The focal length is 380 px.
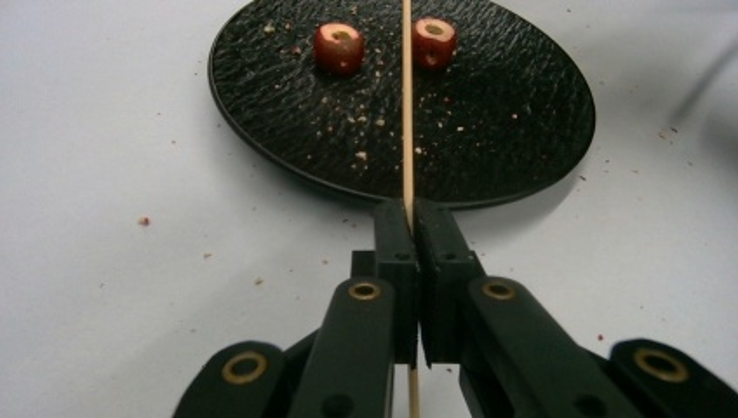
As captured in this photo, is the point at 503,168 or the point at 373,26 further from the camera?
the point at 373,26

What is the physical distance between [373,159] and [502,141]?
2.74 inches

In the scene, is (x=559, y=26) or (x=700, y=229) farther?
(x=559, y=26)

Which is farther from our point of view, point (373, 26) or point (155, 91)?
point (373, 26)

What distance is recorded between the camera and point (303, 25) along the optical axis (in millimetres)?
235

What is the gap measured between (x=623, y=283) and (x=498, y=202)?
0.07 meters

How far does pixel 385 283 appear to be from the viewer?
0.07m

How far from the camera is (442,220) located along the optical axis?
0.09 metres

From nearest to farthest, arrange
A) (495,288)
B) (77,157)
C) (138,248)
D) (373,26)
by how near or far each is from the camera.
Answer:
(495,288)
(138,248)
(77,157)
(373,26)

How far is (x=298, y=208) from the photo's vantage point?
0.17 meters

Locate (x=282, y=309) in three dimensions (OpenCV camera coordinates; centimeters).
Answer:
(-3.2, 3.7, 14.1)

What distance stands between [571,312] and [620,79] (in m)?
0.20

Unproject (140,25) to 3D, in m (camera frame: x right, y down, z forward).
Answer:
(-0.149, -0.119, 0.243)

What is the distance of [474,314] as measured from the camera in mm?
66

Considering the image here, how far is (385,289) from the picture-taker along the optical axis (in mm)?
72

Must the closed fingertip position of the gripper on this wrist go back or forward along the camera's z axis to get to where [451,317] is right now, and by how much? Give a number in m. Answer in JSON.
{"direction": "back", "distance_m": 0.037}

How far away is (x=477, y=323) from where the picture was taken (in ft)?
0.21

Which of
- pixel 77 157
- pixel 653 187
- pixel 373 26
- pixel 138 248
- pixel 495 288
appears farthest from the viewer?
pixel 373 26

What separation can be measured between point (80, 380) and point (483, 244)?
155 mm

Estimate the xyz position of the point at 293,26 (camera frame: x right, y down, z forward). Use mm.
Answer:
(-47, -112, 232)

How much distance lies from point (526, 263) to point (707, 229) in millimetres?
104

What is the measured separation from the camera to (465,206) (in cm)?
15.0

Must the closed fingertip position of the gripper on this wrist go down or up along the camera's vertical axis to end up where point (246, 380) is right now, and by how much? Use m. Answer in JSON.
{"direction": "down", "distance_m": 0.017}

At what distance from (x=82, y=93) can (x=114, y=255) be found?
0.11 m

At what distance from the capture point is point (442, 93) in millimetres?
217

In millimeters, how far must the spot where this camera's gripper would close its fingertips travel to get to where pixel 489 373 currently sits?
53

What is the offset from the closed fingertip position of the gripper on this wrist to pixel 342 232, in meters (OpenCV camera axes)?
(-0.021, 0.003, 0.050)
